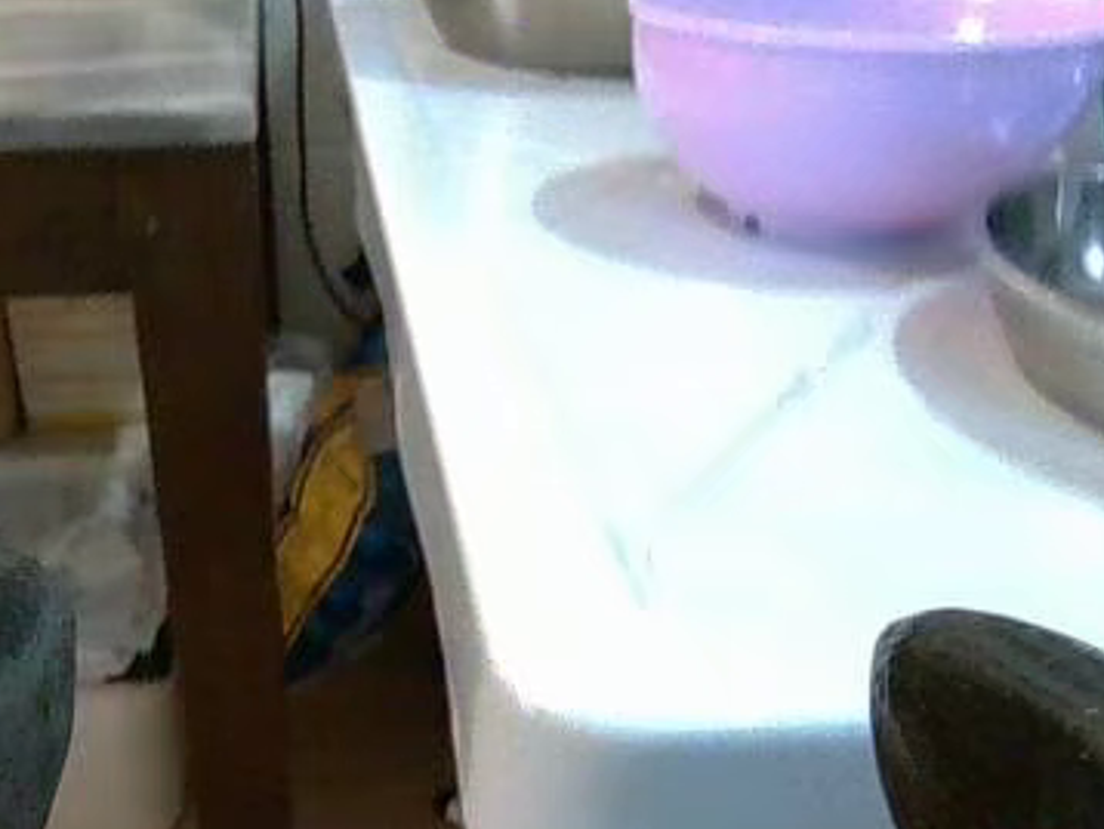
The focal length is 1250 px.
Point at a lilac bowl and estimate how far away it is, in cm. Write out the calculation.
Position in the image: (852, 100)
Endpoints: (642, 101), (1090, 101)
Apparent span = 1090 - 642 = 448 px
True span ~ 12.2 cm
Distance from the camera = focal length * true span / apparent span = 1250 * 12.2 / 448 = 34.0 cm
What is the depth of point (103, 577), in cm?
100.6
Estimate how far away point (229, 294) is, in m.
0.60
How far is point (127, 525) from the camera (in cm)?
106.4
